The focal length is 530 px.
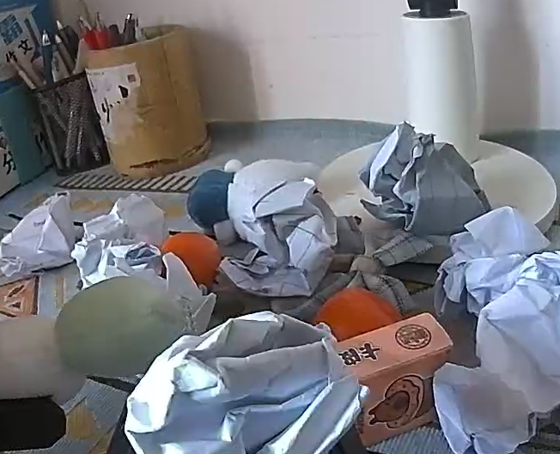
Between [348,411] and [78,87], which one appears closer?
[348,411]

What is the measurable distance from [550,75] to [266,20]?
22.6 cm

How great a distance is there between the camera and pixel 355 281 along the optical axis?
0.770 ft

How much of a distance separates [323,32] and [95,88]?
19.0 cm

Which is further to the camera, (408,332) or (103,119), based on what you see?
(103,119)

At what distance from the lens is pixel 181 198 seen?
39.0 cm

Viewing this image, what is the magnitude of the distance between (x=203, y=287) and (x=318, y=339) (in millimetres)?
155

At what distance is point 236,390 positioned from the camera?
89 mm

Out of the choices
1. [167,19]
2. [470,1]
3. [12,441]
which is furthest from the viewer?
[167,19]

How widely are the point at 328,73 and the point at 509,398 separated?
1.064 feet

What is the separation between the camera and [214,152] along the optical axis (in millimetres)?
465

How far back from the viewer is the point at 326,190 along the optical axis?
340mm

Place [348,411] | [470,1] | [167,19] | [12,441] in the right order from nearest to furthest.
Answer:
[348,411] → [12,441] → [470,1] → [167,19]

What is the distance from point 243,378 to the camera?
0.297 feet

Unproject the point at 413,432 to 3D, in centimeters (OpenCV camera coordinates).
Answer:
(4.8, 7.0, 17.1)

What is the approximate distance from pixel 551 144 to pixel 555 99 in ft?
0.115

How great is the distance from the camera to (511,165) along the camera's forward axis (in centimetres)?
33.0

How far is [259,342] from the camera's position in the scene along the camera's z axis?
100 mm

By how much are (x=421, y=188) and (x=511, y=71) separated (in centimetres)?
18.4

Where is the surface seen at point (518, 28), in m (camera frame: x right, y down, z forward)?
(0.173, -0.145, 0.337)

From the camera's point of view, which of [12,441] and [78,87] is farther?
[78,87]

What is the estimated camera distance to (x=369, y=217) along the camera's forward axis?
0.286m

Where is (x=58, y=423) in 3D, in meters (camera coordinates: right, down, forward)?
(-0.068, 0.060, 0.145)
